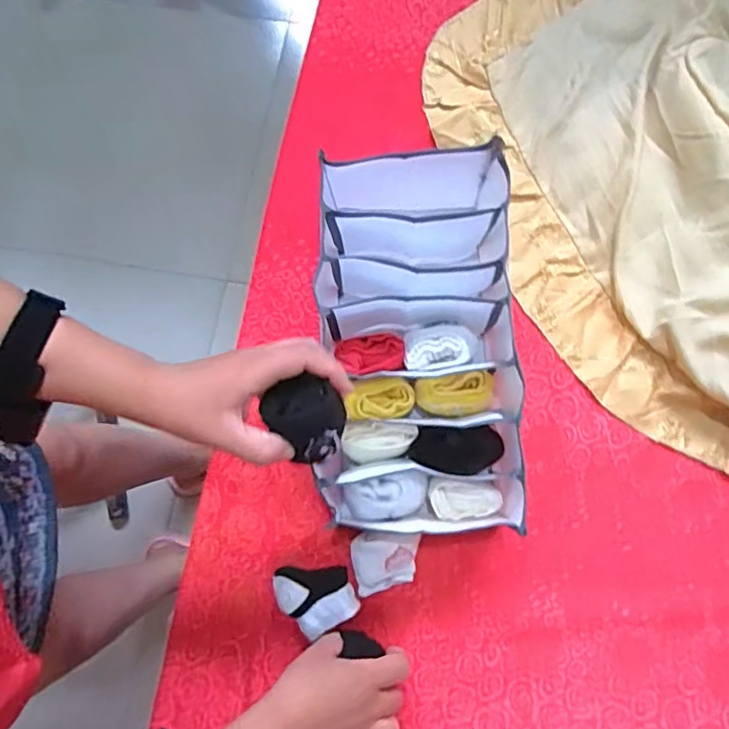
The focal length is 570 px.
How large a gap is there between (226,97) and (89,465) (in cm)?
107.1

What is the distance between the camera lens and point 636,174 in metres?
0.597

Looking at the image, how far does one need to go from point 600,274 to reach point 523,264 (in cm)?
8.7

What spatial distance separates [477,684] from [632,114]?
621 millimetres

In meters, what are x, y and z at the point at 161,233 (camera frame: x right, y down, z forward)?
(-0.585, -0.386, 1.734)

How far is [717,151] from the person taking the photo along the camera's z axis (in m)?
0.554

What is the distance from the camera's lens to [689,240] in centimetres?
57.8

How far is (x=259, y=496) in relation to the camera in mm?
611

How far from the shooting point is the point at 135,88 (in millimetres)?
1497

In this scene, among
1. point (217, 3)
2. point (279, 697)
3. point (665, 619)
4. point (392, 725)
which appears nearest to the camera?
point (279, 697)

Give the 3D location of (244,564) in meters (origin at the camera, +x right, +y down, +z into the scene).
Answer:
(-0.119, 0.202, 0.600)

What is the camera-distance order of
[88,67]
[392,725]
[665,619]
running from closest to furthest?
1. [392,725]
2. [665,619]
3. [88,67]

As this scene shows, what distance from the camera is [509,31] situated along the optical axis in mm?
661

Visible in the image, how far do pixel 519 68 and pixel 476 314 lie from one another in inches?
12.39

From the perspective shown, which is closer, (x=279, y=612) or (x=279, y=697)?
(x=279, y=697)

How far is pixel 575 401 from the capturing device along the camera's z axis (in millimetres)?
595

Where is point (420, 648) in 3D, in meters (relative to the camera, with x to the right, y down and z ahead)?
(0.058, 0.281, 0.569)

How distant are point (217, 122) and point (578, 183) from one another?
1188 millimetres

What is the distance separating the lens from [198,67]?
142.4 centimetres

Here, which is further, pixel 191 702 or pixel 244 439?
pixel 191 702

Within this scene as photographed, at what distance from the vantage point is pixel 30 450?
2.080 feet

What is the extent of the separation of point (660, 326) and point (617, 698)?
37.2cm

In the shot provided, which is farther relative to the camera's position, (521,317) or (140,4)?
(140,4)
